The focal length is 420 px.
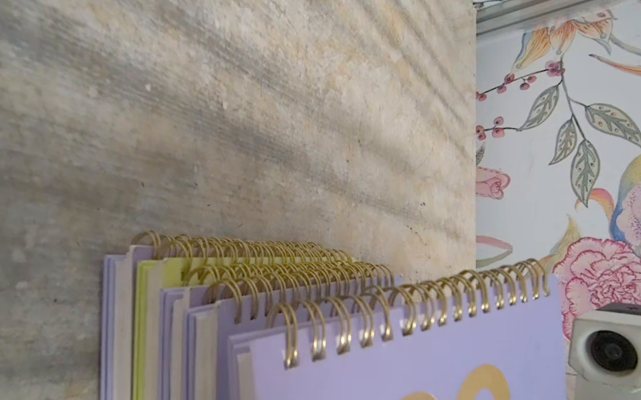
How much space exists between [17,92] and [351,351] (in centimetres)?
13.0

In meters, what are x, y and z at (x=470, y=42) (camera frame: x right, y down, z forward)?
(0.215, -0.212, 0.673)

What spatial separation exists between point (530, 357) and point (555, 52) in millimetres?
675

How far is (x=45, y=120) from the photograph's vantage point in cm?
13.5

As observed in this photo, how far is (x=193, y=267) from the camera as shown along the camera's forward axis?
150 mm

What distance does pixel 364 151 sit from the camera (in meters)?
0.344

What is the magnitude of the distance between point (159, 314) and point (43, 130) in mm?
70

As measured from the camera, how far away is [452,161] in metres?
0.560

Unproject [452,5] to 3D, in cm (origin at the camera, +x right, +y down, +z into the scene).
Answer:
(16.6, -23.4, 59.8)

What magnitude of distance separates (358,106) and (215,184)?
17.2cm

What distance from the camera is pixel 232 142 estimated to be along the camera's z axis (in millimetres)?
214

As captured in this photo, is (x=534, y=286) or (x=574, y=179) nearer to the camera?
(x=534, y=286)

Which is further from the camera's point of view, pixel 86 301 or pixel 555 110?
pixel 555 110

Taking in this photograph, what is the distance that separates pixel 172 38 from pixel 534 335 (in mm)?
191

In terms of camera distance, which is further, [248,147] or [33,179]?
[248,147]

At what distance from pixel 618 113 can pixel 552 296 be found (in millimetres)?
598

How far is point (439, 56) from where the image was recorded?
1.765ft

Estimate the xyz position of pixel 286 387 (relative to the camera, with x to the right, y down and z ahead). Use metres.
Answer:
(-0.008, 0.043, 0.097)

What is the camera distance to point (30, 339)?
12.2 cm

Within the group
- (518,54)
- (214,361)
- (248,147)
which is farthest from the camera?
(518,54)

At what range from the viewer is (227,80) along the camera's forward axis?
0.215 metres

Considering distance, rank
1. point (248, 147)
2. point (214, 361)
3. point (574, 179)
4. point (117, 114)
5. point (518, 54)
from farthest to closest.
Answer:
point (518, 54), point (574, 179), point (248, 147), point (117, 114), point (214, 361)

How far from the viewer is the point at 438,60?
0.531 meters
